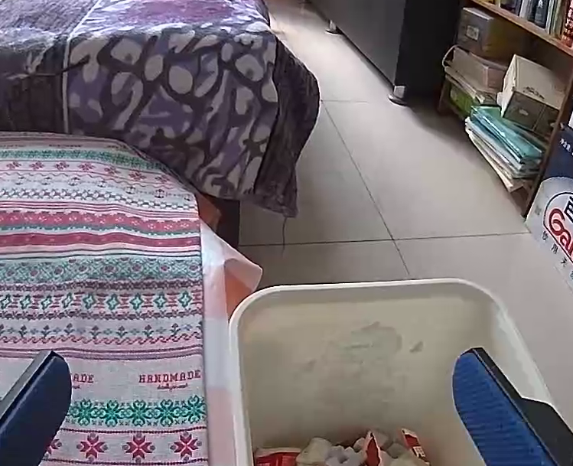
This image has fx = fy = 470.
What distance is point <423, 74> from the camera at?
48.5in
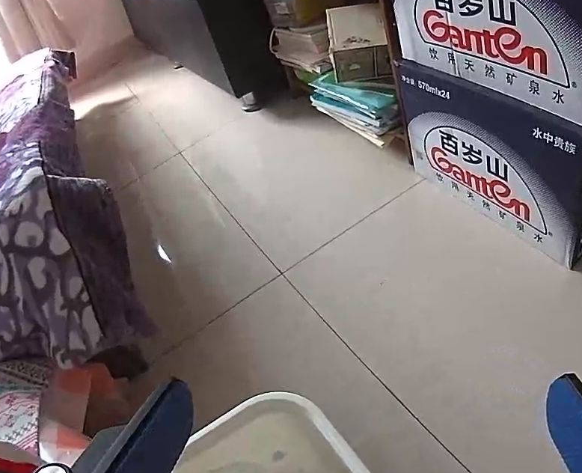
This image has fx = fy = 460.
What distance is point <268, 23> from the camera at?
42.5in
